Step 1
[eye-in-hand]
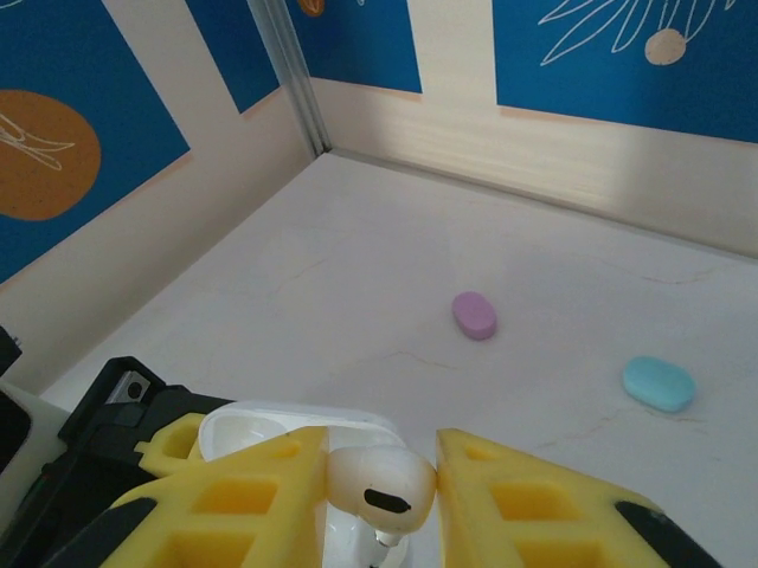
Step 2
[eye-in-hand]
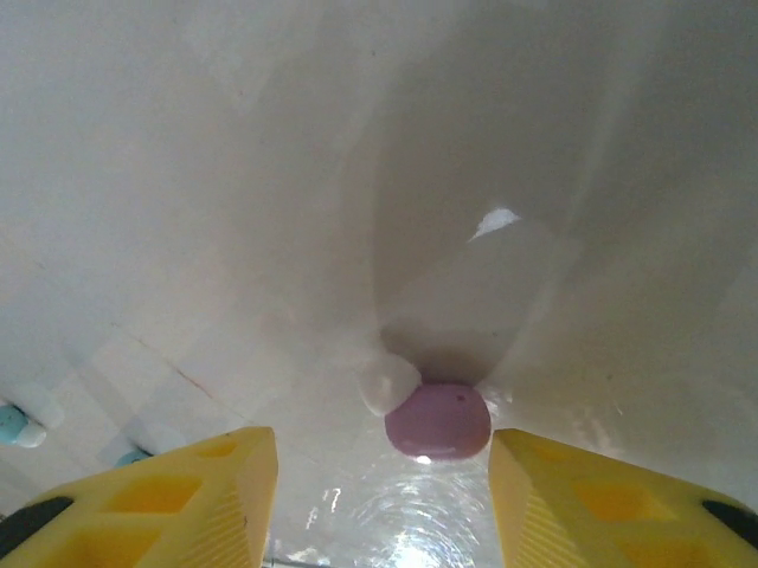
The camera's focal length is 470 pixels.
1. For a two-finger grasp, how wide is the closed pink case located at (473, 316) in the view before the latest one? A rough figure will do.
Approximately 0.05 m.
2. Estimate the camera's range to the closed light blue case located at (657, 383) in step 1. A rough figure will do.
0.43 m, roughly.
